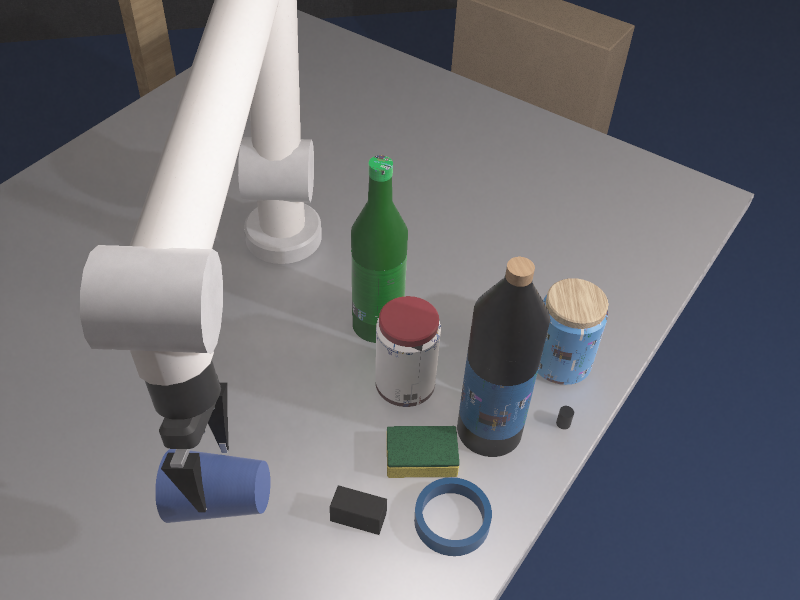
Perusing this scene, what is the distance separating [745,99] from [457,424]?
2.513 metres

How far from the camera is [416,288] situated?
4.328 ft

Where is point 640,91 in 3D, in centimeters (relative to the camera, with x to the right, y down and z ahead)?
(89.4, -77.5, 316.7)

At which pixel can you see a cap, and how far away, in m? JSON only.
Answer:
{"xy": [565, 417], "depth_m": 1.131}

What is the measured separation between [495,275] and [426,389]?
0.277 meters

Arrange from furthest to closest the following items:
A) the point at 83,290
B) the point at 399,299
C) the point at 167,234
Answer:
the point at 399,299, the point at 167,234, the point at 83,290

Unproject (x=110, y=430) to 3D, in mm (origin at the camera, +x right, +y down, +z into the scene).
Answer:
(-383, 173, 1127)

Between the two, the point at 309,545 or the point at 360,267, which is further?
the point at 360,267

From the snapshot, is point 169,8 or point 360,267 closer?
point 360,267

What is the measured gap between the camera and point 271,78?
1.169 meters

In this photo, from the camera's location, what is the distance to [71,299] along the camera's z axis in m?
1.281

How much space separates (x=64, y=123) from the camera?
2925 mm

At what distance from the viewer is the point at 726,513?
199.3 centimetres

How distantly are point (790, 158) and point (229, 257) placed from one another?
228.5 cm

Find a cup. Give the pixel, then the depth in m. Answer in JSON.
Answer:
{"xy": [220, 487], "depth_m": 0.867}

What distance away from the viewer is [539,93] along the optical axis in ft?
8.503

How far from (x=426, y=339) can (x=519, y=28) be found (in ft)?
5.526

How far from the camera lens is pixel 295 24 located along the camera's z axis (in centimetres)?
115.7

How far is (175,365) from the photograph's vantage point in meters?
0.758
